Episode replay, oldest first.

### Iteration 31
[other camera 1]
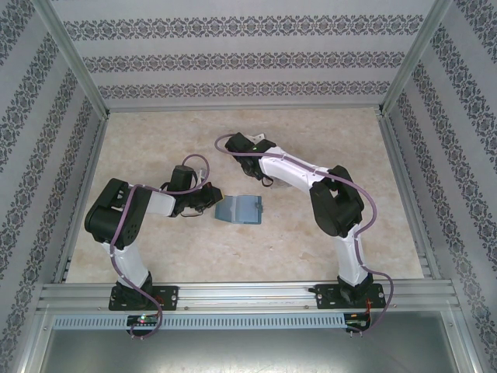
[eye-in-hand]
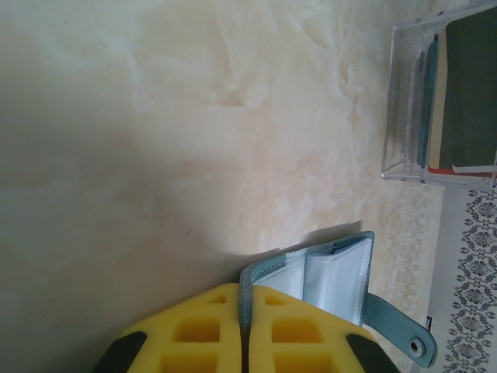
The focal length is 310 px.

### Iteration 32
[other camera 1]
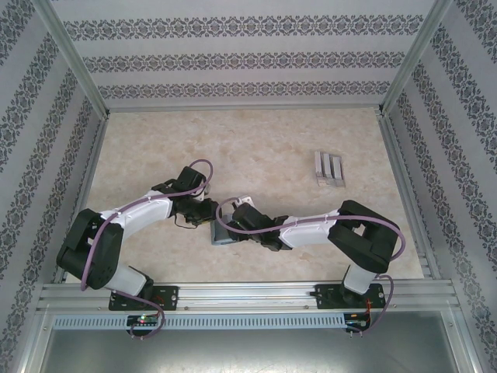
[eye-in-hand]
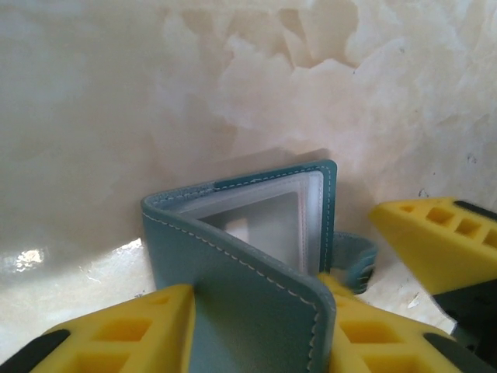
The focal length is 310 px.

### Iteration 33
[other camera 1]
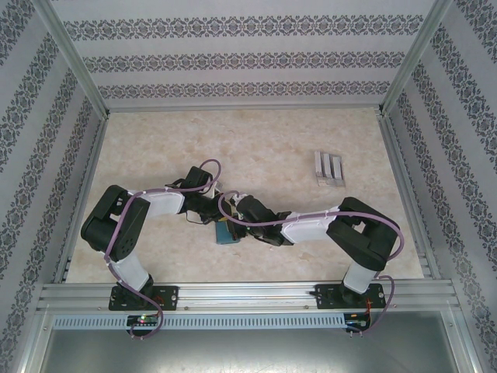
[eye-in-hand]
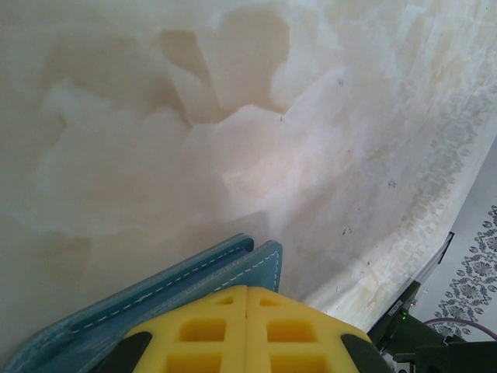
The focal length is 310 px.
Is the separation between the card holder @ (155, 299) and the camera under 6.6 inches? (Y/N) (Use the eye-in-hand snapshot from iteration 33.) Y
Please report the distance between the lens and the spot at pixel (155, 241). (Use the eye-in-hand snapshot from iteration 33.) 3.1 inches
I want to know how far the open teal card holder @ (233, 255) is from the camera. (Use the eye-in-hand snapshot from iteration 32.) 2.8 inches
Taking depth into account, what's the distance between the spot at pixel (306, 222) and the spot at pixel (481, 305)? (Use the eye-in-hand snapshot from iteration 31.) 26.8 inches
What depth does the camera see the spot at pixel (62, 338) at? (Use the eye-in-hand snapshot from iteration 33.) 2.6 inches
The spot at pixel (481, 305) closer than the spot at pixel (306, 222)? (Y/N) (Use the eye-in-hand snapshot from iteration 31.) N
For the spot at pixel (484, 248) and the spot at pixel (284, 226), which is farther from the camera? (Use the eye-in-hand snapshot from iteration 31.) The spot at pixel (484, 248)
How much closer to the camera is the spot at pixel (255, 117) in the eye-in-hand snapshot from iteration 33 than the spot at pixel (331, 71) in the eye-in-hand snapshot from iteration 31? 2.1 inches
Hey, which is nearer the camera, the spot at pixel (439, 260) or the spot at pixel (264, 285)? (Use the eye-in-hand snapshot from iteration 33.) The spot at pixel (264, 285)
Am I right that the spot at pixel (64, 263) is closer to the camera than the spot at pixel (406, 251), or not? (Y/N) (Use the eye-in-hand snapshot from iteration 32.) Y
